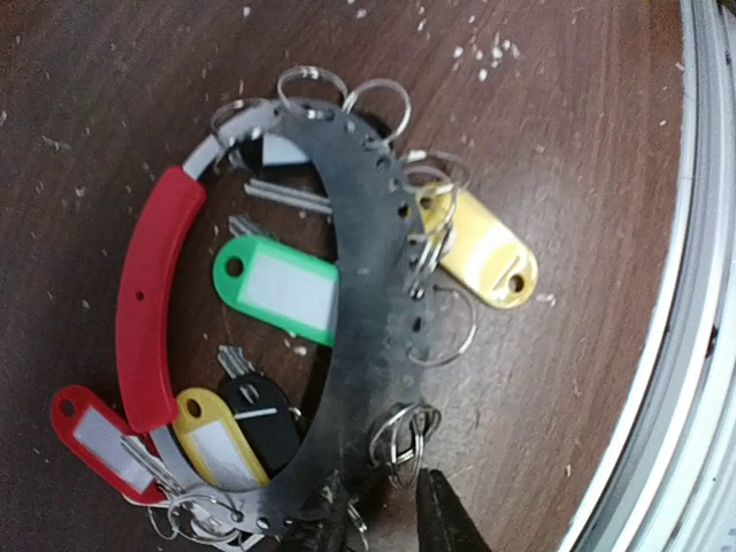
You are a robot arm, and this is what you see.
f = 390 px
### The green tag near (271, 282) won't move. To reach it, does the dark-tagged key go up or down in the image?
up

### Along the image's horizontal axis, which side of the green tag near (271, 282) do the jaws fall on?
right

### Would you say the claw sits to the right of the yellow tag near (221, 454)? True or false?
true

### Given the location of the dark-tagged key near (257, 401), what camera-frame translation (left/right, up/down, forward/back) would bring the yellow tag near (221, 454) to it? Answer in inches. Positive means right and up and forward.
[0.5, 0.7, 0.1]

